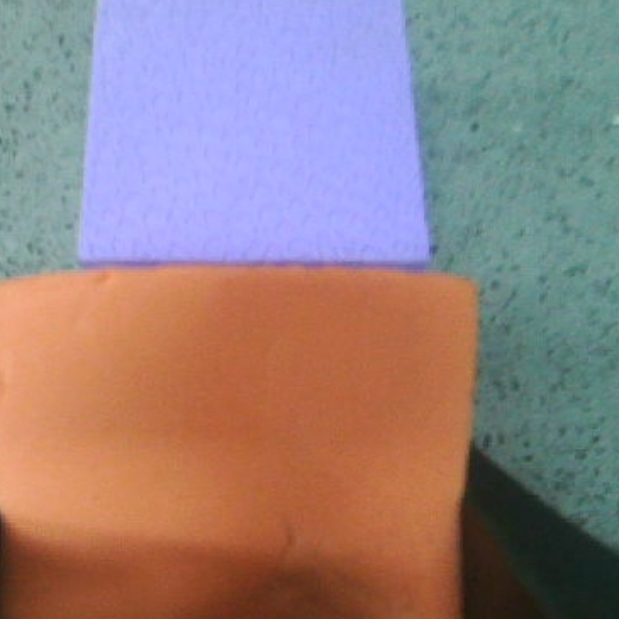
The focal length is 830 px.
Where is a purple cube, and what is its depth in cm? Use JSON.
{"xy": [253, 133], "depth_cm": 15.1}
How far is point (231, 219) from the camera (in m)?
0.144
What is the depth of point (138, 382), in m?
0.090
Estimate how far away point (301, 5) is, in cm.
16.4
